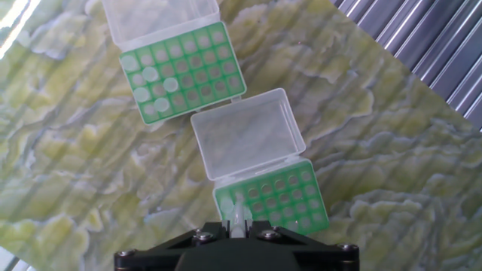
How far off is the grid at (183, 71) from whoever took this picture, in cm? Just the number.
38.2
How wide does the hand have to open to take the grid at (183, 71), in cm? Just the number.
8.3
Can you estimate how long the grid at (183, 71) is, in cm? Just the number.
11.9
